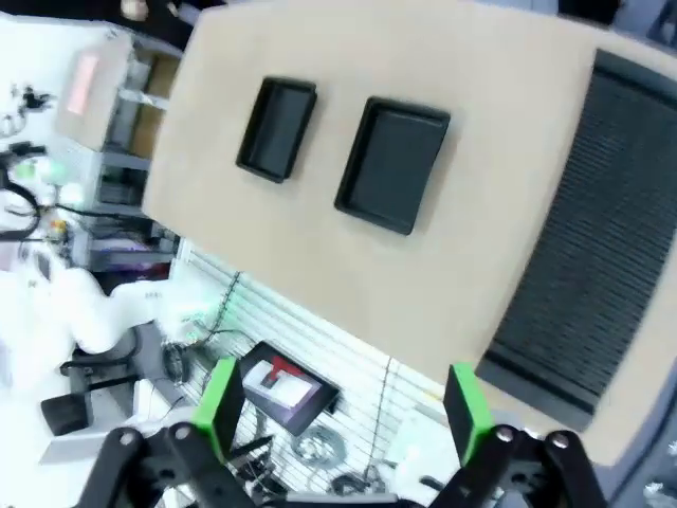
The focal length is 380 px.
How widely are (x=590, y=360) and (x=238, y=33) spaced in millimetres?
944

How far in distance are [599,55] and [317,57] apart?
0.490m

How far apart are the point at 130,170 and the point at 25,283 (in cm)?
135.1

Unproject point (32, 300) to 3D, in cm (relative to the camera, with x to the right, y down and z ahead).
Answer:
(-233.1, 27.0, 221.6)

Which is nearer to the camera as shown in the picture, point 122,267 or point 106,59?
point 106,59

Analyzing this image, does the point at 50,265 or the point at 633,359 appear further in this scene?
the point at 50,265

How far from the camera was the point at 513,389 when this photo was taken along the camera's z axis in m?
0.436

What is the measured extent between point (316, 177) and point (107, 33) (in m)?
3.299

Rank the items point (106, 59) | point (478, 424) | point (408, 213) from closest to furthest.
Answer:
point (478, 424)
point (408, 213)
point (106, 59)

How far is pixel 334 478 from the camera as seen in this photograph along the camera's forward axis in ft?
2.643

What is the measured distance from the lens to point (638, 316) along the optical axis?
14.41 inches

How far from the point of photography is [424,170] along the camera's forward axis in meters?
0.543

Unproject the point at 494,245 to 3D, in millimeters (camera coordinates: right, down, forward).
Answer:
(218, -27, 494)

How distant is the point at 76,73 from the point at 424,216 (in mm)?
2467

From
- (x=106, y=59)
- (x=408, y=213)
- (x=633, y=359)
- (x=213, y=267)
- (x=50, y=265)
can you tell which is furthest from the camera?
(x=50, y=265)

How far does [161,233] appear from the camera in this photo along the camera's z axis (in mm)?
2335

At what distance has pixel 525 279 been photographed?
0.451 metres

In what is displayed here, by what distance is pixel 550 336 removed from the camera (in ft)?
1.417

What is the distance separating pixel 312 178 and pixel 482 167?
29.5cm

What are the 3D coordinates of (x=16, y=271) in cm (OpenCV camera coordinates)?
(-251.1, 5.3, 219.8)

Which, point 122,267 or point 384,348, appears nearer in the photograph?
point 384,348

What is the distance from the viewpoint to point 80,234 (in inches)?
64.02

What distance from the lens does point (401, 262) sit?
1.870 feet
